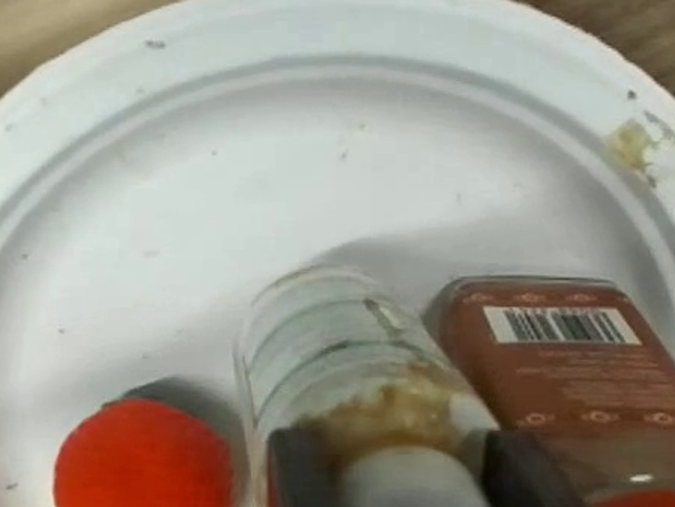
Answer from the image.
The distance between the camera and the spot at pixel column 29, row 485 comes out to 28.1 cm.
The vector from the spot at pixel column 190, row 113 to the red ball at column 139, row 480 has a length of 8.2 cm.
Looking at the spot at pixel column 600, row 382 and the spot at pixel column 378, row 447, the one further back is the spot at pixel column 600, row 382.
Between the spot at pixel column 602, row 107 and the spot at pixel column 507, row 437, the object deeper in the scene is the spot at pixel column 602, row 107.
